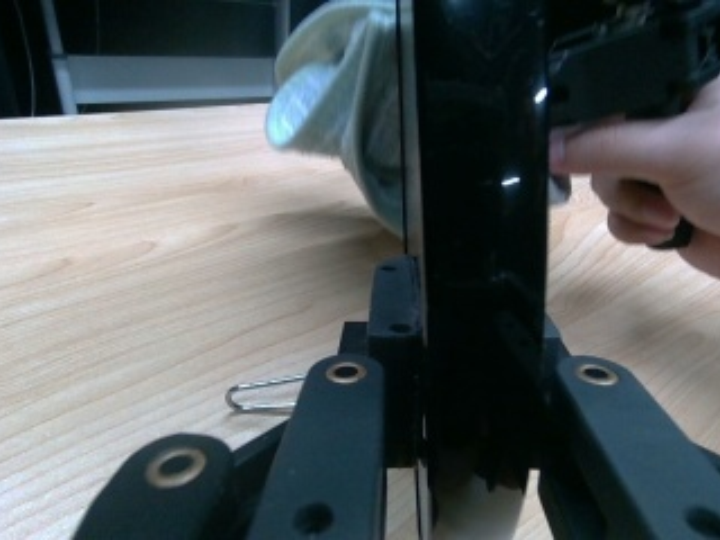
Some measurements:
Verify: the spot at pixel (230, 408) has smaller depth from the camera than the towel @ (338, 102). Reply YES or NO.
YES

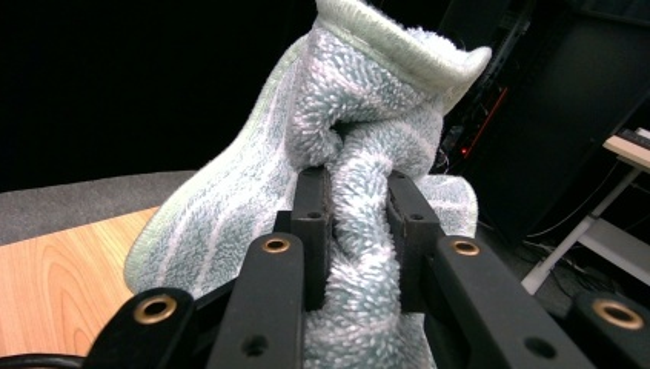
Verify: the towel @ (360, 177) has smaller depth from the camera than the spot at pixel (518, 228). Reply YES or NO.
YES

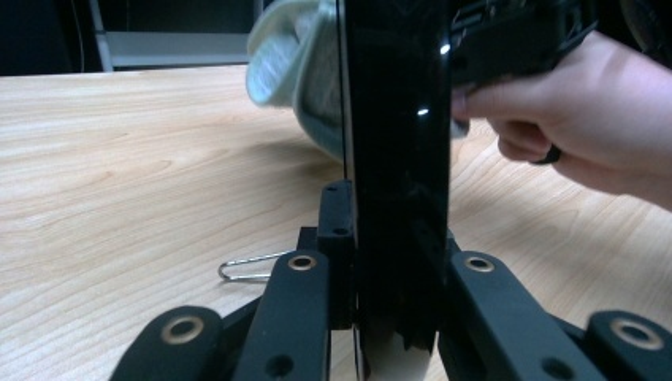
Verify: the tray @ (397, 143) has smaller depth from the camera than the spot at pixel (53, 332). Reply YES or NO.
YES

